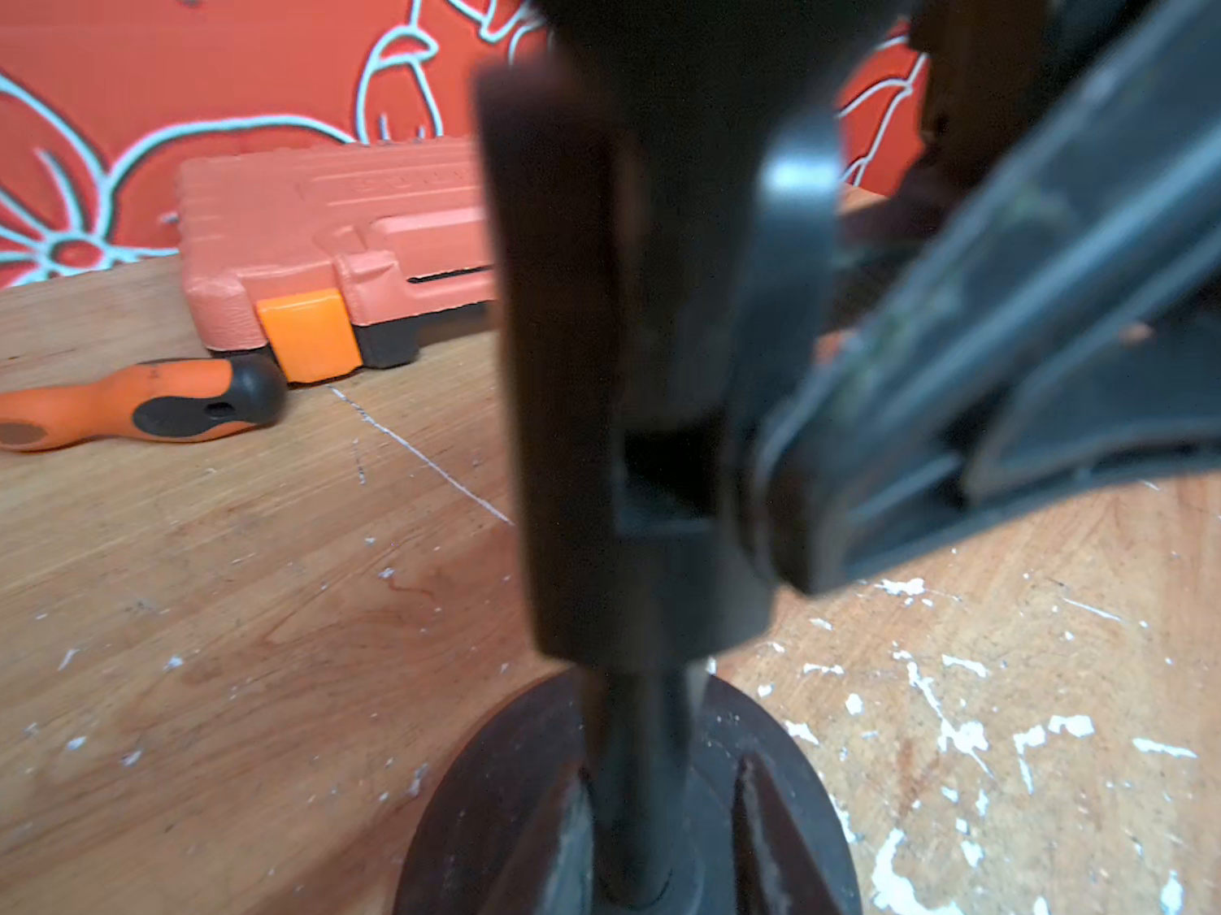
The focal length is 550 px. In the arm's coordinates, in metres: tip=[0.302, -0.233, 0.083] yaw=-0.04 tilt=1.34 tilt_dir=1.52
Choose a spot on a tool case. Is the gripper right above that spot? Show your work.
Tool case: at (342, 220)
Spot straight below the gripper: (644, 905)
Offset right in the picture ≈ -0.170 m
Offset up in the picture ≈ 0.264 m
Picture right, in the arm's axes = (cos(yaw), sin(yaw)) = (cos(-0.04), sin(-0.04)) = (0.999, -0.040)
Picture up, in the arm's axes = (-sin(yaw), cos(yaw)) = (0.040, 0.999)
Move = offset right * picture right + offset up * picture up = -0.170 * (0.999, -0.040) + 0.264 * (0.040, 0.999) = (-0.159, 0.271) m
Goal = tip + move = (0.302, -0.233) + (-0.159, 0.271) = (0.143, 0.038) m
Length of the move = sqrt((-0.159)^2 + 0.271^2) = 0.314 m
Lined up (within 0.02 m)? 0.314 >= 0.02, so no
